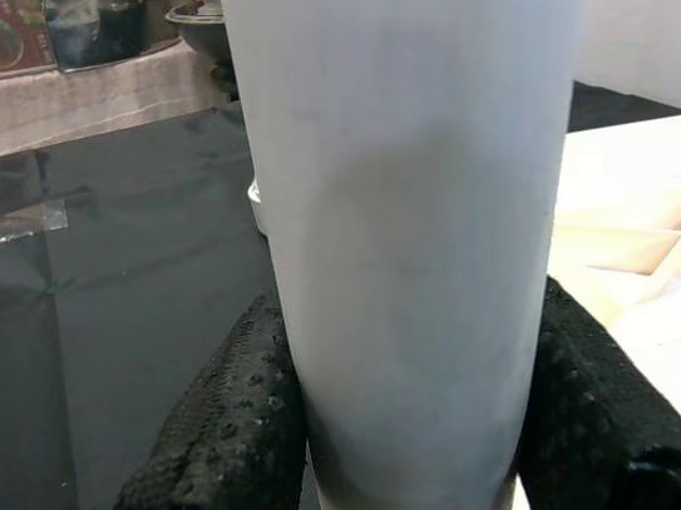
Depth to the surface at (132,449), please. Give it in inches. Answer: ~9.8 inches.
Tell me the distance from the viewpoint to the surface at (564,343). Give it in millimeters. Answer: ~66 millimeters.
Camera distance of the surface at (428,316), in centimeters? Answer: ~5.5 centimeters.
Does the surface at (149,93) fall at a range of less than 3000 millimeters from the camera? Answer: Yes.
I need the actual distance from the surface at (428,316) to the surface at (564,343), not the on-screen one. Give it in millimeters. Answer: ~23 millimeters.
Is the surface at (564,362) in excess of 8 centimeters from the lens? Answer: No.
